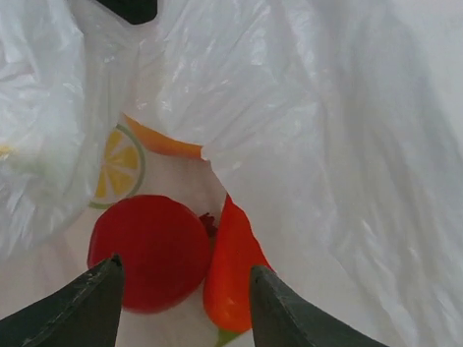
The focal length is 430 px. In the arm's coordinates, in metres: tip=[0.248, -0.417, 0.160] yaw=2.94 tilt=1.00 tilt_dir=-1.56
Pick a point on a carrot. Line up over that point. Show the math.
Carrot: pixel (236, 255)
Where the gripper would land: (261, 265)
Gap right in the picture ≈ -0.007 m
Gap up in the picture ≈ 0.007 m
Picture right, in the arm's axes = (cos(yaw), sin(yaw)) = (cos(2.94), sin(2.94)) = (-0.980, 0.200)
Picture up, in the arm's axes = (-sin(yaw), cos(yaw)) = (-0.200, -0.980)
Move = gap right × picture right + gap up × picture up = -0.007 × (-0.980, 0.200) + 0.007 × (-0.200, -0.980) = (0.005, -0.008) m
Target = tip + move = (0.248, -0.417) + (0.005, -0.008) = (0.253, -0.425) m
Distance to move = √(0.005² + (-0.008)²) = 0.009 m
Lined up already (within 0.02 m)? 0.009 < 0.02, so yes
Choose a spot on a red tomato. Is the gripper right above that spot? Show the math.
Red tomato: pixel (158, 277)
Where the gripper would land: (261, 265)
Gap right in the picture ≈ -0.054 m
Gap up in the picture ≈ -0.008 m
Picture right, in the arm's axes = (cos(yaw), sin(yaw)) = (cos(2.94), sin(2.94)) = (-0.980, 0.200)
Picture up, in the arm's axes = (-sin(yaw), cos(yaw)) = (-0.200, -0.980)
Move = gap right × picture right + gap up × picture up = -0.054 × (-0.980, 0.200) + (-0.008) × (-0.200, -0.980) = (0.055, -0.003) m
Target = tip + move = (0.248, -0.417) + (0.055, -0.003) = (0.303, -0.420) m
Distance to move = √(0.055² + (-0.003)²) = 0.055 m
Lined up (within 0.02 m)? 0.055 ≥ 0.02, so no
